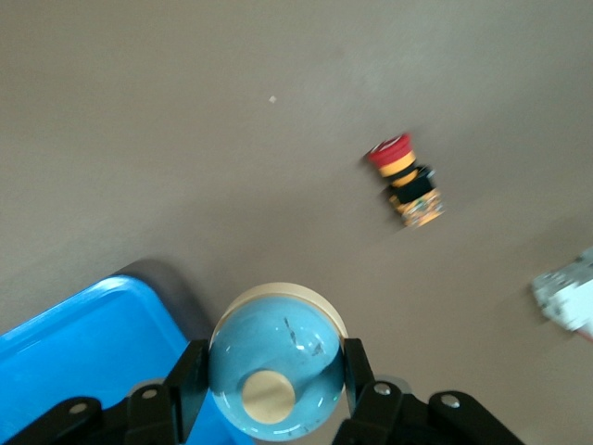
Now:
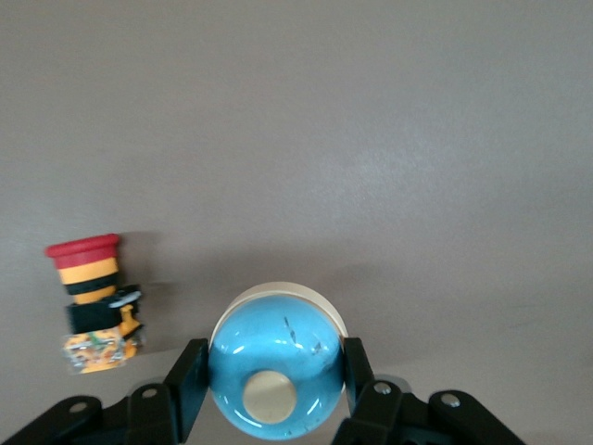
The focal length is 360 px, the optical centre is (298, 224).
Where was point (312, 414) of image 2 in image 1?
moved
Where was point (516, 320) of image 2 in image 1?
out of view
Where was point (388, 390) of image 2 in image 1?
on the gripper
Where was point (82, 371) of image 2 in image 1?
[419, 224]
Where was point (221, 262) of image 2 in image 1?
[468, 131]
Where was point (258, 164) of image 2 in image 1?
[476, 54]
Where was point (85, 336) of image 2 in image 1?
[416, 202]
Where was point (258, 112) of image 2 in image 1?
[466, 17]
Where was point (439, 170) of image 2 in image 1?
out of view
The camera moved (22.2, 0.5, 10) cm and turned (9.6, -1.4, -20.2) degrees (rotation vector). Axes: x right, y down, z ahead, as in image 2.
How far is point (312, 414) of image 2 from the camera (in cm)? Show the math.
In image 1: it moved, so can't triangulate
Depth ≈ 14.1 cm
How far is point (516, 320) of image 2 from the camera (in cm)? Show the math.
In image 1: out of view, so can't triangulate
Depth ≈ 21.9 cm
